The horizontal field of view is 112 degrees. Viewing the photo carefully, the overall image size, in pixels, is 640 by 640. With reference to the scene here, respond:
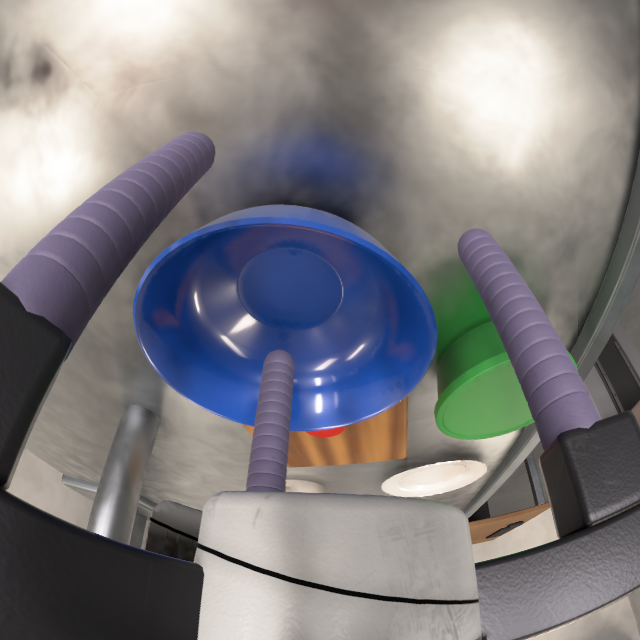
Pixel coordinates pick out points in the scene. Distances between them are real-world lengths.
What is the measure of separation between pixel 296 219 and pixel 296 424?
16.4 centimetres

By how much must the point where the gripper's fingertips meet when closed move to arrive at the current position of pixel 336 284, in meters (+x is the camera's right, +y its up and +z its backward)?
(0.011, -0.003, -0.076)

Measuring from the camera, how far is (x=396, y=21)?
0.354ft

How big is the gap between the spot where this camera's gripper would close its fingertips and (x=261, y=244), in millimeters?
64

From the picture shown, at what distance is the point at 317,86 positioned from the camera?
135 millimetres

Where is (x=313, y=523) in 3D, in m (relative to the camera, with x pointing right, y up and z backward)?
(-0.001, -0.025, -0.035)

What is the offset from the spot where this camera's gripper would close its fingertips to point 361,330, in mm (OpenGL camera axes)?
(30, -34, -90)

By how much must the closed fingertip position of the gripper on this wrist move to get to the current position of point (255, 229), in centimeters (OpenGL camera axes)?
(-3.5, 2.3, -3.7)

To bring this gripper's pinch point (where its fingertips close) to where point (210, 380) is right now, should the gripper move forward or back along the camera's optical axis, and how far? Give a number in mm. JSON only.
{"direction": "forward", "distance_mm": 88}

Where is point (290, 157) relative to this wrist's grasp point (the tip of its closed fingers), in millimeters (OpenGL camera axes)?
(-15, 61, -24)

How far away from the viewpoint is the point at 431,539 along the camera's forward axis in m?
0.037

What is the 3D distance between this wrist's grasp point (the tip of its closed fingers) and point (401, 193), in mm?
75

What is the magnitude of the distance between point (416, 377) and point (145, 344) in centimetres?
16.2

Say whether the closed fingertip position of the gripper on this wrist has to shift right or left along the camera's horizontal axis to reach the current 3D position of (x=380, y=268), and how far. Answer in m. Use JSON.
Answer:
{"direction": "right", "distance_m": 0.035}

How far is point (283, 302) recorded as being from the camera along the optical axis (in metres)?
0.226

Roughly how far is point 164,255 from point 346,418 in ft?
0.536

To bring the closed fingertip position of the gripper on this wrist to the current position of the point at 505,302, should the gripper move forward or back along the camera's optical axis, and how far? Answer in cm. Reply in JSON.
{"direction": "back", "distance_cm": 4.8}

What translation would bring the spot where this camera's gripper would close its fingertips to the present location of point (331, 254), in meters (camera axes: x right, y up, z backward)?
(0.007, 0.012, -0.055)

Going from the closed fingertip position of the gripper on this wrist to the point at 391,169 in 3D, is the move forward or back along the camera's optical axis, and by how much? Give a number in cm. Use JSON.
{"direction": "forward", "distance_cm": 2.7}

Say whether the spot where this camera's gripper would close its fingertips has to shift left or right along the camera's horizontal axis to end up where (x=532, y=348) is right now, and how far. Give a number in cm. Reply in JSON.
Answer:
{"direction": "right", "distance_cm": 5.8}
